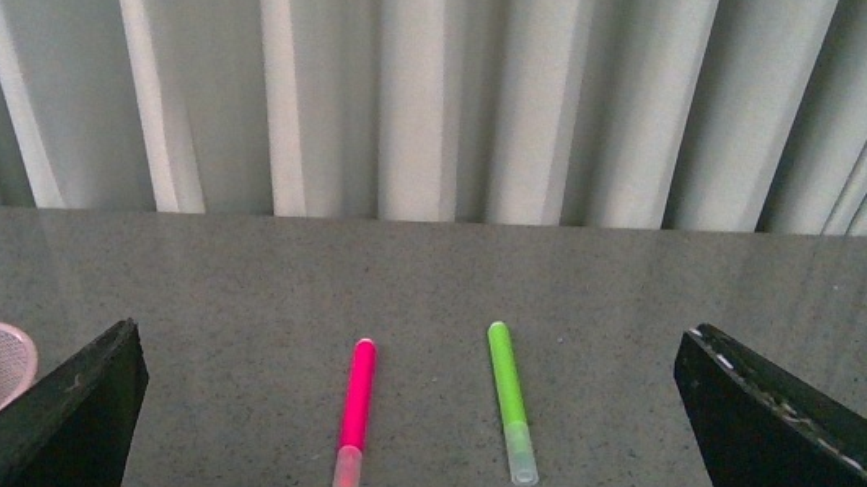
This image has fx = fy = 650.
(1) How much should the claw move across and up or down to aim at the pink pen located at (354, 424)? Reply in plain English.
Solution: Adjust 0.1 in left and 10.2 in down.
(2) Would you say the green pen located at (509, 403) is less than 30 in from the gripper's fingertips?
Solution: yep
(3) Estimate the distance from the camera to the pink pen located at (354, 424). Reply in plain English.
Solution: Depth: 16.1 in.
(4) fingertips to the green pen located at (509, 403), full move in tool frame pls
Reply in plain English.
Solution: Move the gripper 3.9 in right, 10.3 in down and 8.9 in forward.
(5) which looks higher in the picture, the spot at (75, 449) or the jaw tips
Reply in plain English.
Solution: In the picture, the jaw tips appear higher than the spot at (75, 449).
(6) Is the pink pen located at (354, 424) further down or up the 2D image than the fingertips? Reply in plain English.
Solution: The pink pen located at (354, 424) is further down in the 2D image.
